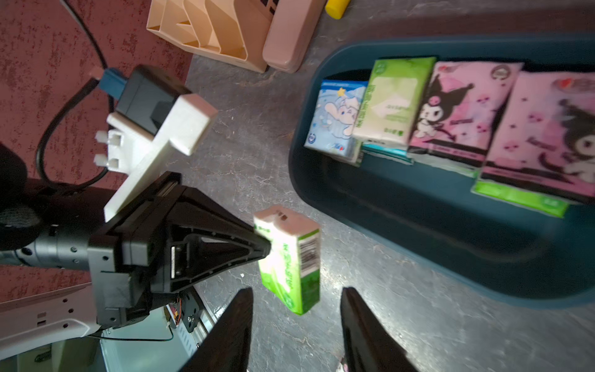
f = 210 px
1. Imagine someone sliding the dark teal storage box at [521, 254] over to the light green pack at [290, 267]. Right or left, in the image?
left
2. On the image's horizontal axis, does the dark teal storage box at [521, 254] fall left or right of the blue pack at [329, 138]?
right
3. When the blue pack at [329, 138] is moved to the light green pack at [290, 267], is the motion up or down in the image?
down
